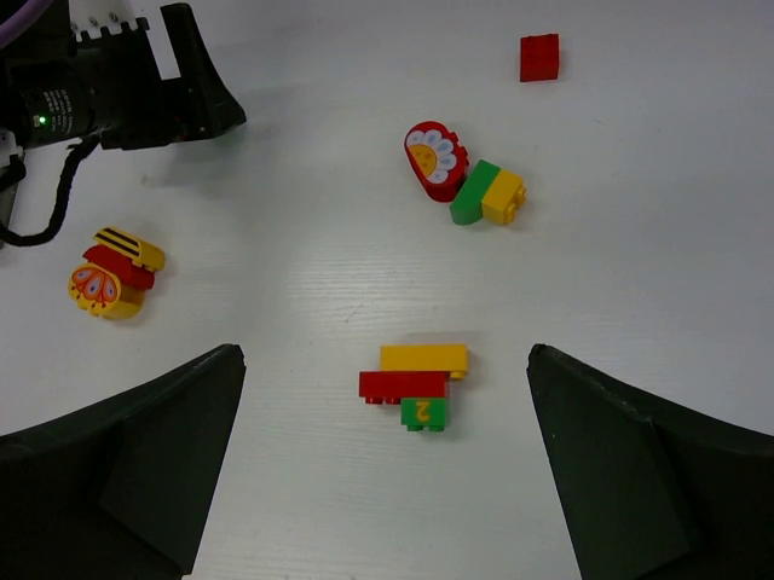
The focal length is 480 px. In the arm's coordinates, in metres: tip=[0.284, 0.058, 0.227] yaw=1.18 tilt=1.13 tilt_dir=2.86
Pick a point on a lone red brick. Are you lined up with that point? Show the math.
Lone red brick: at (539, 57)
Spot straight below the gripper: (456, 391)
Gap right in the image ≈ 0.084 m
Gap up in the image ≈ 0.273 m
Image right, in the arm's axes = (cos(yaw), sin(yaw)) = (cos(1.18), sin(1.18)) = (0.381, 0.925)
Image up, in the arm's axes = (-sin(yaw), cos(yaw)) = (-0.925, 0.381)
Move = gap right × image right + gap up × image up = 0.084 × (0.381, 0.925) + 0.273 × (-0.925, 0.381) = (-0.221, 0.182) m
New position = tip + move = (0.284, 0.058) + (-0.221, 0.182) = (0.063, 0.240) m
Distance to move = √((-0.221)² + 0.182²) = 0.286 m
Lined up (within 0.02 m)? 0.286 ≥ 0.02, so no
